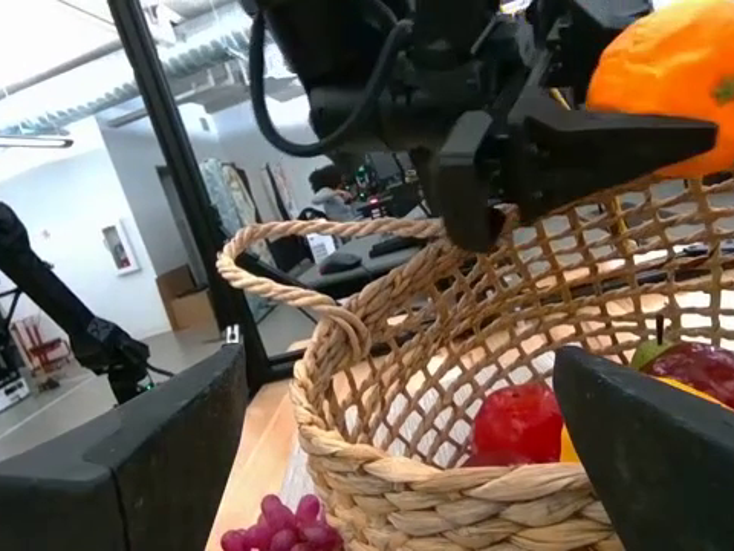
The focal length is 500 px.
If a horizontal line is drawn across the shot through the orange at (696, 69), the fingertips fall below it.
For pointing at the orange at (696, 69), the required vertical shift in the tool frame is up.
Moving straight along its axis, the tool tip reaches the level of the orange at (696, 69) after 123 mm.
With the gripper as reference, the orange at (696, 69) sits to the right.
